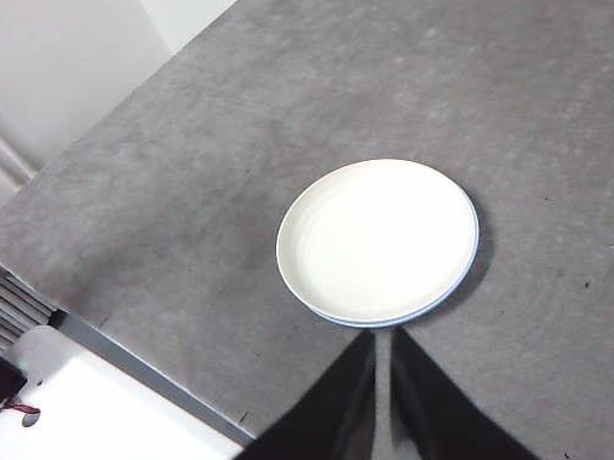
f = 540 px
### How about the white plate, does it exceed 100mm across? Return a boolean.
true

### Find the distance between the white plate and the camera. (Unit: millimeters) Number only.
565

